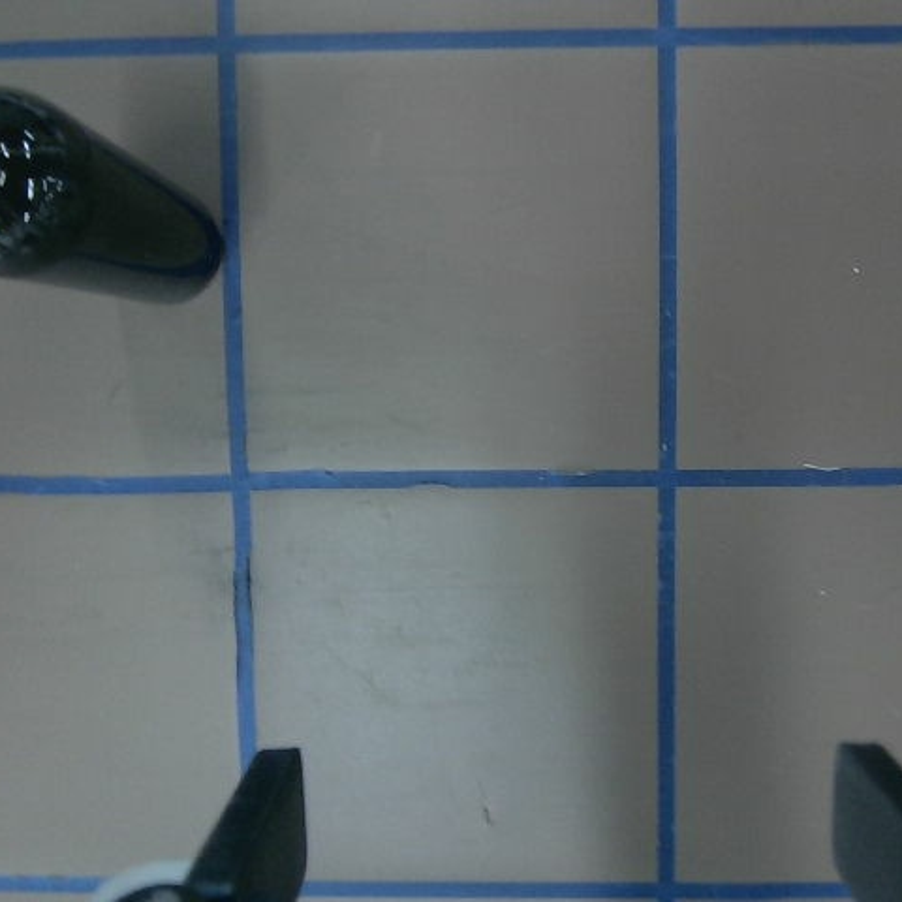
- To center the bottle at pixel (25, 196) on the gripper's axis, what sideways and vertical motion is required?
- left 18.3 cm and up 13.4 cm
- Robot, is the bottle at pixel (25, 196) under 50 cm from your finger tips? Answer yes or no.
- yes
